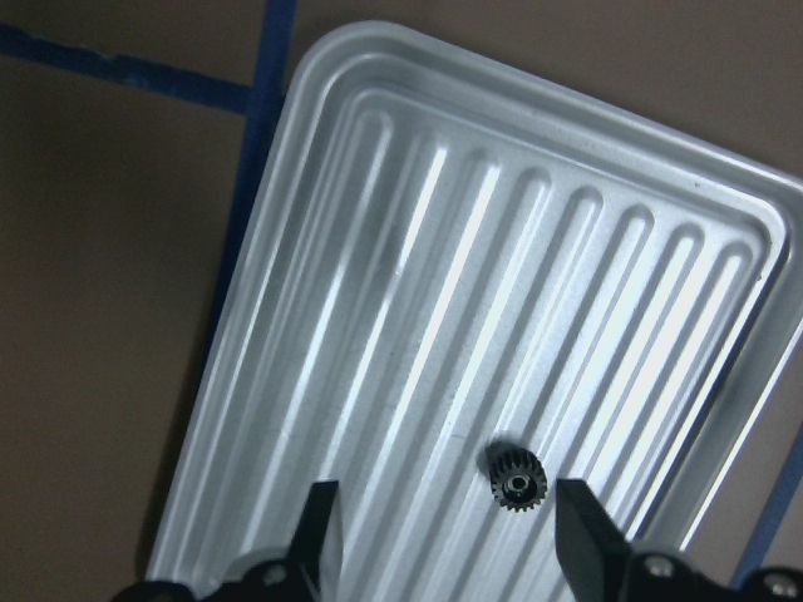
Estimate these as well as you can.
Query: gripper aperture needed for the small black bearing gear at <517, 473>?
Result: 2.1 centimetres
